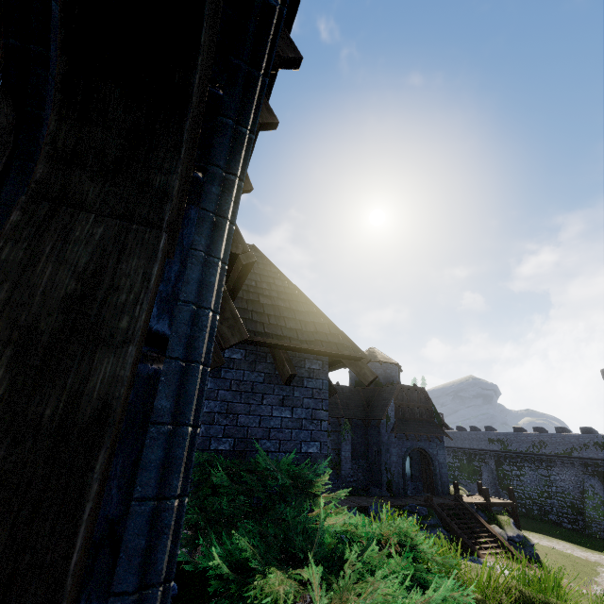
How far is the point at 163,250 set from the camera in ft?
3.00

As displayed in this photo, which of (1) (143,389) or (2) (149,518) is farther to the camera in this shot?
(1) (143,389)

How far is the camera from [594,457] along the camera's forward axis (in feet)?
114

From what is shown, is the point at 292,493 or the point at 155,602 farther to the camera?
the point at 292,493

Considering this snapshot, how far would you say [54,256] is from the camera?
30.2 inches

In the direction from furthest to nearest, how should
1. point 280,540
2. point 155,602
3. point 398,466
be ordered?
point 398,466
point 280,540
point 155,602

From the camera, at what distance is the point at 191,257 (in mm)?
1043

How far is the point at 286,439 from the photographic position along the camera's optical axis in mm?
5348

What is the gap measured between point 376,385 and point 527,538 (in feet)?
52.7

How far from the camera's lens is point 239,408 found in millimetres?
5227

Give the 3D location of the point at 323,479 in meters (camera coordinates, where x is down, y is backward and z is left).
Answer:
(2.30, -3.90, -0.27)

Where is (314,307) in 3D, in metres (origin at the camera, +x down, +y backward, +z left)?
(0.12, -6.76, -0.29)

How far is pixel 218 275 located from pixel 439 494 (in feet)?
105

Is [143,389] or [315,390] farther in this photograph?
[315,390]

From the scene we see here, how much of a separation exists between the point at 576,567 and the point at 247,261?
1430 inches

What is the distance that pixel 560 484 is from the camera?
123 ft

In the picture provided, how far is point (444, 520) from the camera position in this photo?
21.1 m

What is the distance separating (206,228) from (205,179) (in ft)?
0.59

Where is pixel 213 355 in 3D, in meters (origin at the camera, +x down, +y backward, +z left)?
(0.78, -4.42, 1.29)

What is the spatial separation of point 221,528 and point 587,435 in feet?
162

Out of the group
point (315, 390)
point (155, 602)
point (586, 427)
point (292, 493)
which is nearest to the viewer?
point (155, 602)

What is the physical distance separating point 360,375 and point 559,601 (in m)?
5.33

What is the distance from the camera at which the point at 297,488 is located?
3.81 metres
